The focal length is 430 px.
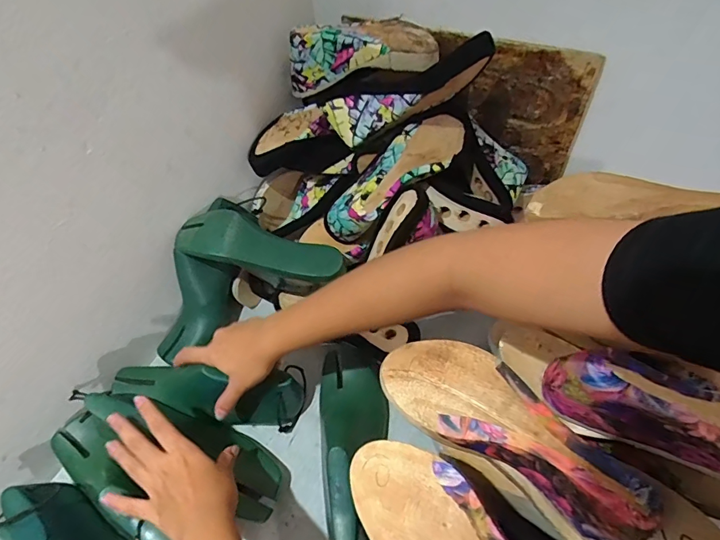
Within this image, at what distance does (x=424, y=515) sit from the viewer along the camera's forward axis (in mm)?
295

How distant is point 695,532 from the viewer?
13.17 inches

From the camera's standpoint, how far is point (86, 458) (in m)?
0.513

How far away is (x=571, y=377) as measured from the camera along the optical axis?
367 mm

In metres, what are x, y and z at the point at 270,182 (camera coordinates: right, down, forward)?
(-0.143, -0.139, 0.690)

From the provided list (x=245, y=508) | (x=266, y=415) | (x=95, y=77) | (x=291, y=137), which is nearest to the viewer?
(x=95, y=77)

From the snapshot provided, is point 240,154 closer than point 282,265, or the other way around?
point 282,265

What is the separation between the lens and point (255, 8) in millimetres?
575

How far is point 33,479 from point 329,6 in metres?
0.765

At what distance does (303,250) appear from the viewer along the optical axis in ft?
1.887

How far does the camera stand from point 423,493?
0.996 feet

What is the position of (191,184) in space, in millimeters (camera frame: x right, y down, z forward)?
(-229, -116, 589)

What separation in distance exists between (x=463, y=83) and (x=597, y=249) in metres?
0.359

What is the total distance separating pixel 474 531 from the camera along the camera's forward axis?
0.285 metres

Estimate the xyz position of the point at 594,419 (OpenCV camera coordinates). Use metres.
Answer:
(0.200, 0.127, 0.370)

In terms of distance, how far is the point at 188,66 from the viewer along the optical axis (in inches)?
20.58

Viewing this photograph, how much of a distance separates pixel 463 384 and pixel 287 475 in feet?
0.957

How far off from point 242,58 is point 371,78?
180 mm

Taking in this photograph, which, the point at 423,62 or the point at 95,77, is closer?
the point at 95,77

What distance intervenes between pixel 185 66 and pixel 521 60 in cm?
43.2

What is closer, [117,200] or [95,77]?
[95,77]

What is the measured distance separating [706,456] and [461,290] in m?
0.213

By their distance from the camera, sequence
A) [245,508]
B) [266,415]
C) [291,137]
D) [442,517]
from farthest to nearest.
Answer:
[291,137] → [266,415] → [245,508] → [442,517]
